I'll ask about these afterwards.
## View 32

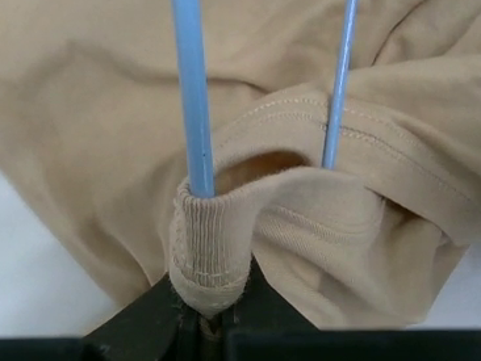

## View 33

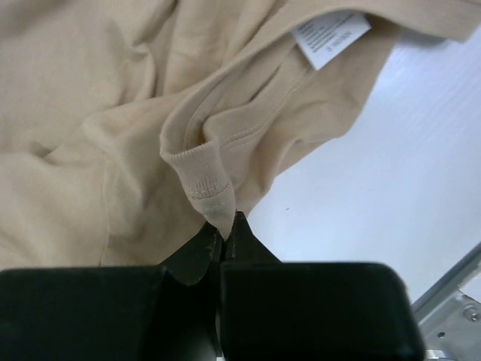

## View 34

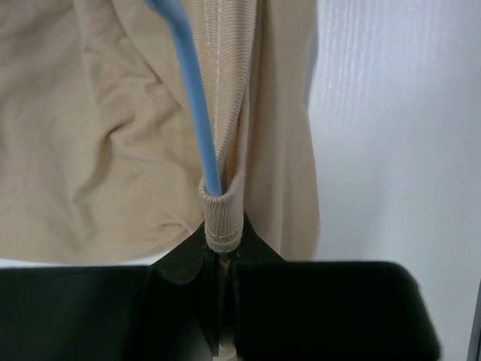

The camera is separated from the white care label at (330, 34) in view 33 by 14.6 cm.
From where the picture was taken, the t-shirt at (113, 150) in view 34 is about 26.0 cm away.
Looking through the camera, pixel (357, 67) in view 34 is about 20.9 cm away.
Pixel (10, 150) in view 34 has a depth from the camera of 28.5 cm.
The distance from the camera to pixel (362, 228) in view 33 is 21.5 cm.
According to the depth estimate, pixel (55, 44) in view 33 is 15.4 cm from the camera.
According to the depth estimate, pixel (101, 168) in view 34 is 26.6 cm from the camera.
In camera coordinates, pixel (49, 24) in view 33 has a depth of 15.0 cm.
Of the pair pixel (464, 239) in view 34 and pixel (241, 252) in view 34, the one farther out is pixel (464, 239) in view 34.
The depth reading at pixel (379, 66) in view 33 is 16.0 cm.
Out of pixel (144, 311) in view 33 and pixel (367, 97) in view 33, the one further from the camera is pixel (367, 97) in view 33.
